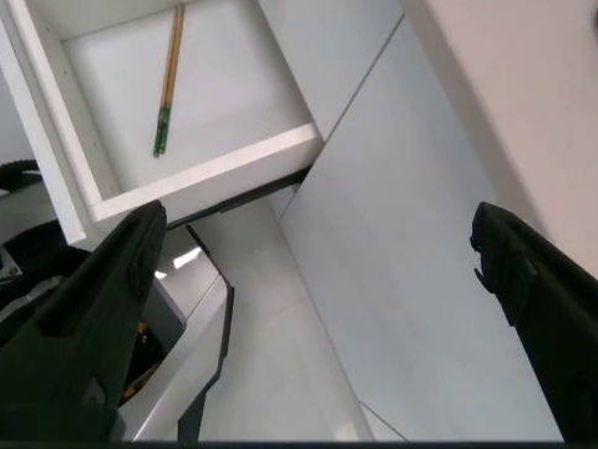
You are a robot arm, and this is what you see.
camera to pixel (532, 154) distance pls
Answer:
~6.9 inches
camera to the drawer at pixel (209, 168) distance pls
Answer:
~16.9 inches
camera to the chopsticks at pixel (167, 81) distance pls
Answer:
~22.4 inches
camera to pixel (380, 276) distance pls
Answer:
~17.0 inches
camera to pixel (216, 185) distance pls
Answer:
~18.5 inches
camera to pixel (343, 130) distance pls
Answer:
~14.3 inches
